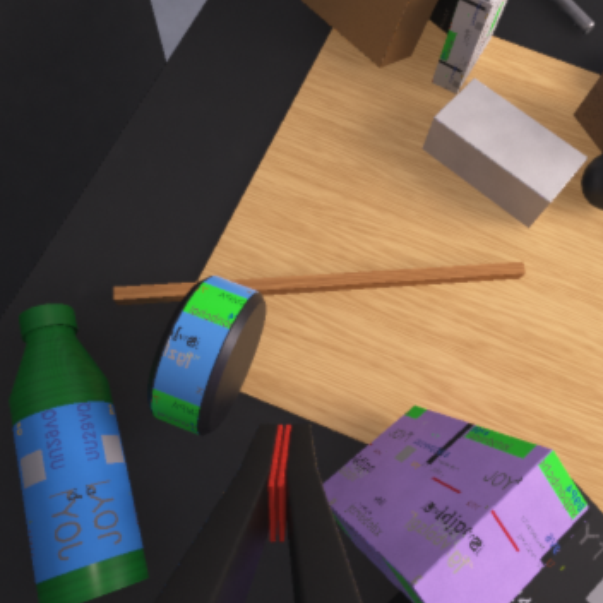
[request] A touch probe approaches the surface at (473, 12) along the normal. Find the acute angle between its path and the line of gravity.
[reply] 90 degrees
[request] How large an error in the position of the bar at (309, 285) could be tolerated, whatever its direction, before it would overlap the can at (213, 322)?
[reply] 1.6 cm
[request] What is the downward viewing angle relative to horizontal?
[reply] 69 degrees
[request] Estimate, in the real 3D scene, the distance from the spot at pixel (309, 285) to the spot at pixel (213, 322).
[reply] 10.4 cm
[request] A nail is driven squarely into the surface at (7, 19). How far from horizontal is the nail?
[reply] 0 degrees
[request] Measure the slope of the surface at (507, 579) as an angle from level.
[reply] 25 degrees
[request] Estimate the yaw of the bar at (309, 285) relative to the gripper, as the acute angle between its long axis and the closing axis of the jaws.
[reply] 6 degrees
